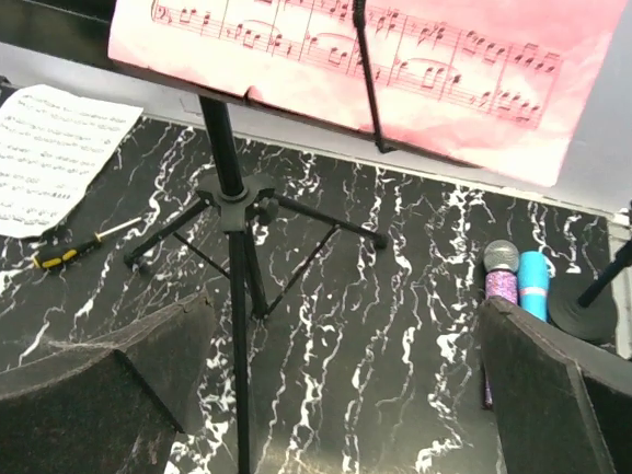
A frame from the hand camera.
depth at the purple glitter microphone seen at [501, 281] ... 63.5 cm
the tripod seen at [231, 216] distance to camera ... 42.3 cm
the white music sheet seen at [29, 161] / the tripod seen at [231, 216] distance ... 55.3 cm
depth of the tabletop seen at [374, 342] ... 62.7 cm
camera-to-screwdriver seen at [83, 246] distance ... 70.5 cm
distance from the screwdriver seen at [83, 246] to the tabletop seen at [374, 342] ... 42.9 cm
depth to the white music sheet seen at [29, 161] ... 80.9 cm
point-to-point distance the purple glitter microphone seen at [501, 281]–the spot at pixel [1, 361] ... 64.9 cm
